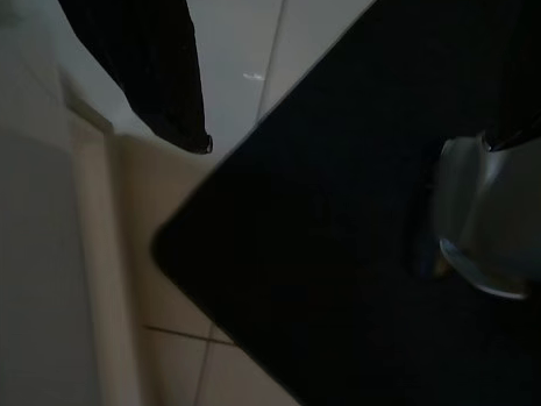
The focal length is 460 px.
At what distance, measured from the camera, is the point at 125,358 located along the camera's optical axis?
56.3cm

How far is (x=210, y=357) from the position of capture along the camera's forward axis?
0.636 meters

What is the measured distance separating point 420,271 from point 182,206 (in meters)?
0.345

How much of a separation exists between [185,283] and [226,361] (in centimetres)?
12.0

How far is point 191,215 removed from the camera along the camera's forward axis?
2.199ft

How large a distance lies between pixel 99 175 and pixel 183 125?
61.3 centimetres

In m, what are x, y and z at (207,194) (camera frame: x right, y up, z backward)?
(-0.089, 0.012, -0.673)

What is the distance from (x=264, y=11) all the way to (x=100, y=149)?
0.321m

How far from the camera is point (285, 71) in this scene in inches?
27.12

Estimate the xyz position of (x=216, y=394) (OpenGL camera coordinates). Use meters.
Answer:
(-0.071, -0.258, -0.628)

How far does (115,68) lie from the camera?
8.0cm

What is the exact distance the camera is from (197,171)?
2.239ft

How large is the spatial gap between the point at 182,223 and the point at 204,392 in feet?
0.760

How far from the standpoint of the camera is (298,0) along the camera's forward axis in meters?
0.706

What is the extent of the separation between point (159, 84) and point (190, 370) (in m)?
0.612

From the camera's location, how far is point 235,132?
26.96 inches

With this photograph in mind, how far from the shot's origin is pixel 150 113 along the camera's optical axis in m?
0.091

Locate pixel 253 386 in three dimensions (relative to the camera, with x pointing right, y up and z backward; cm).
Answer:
(-2.2, -24.5, -62.1)
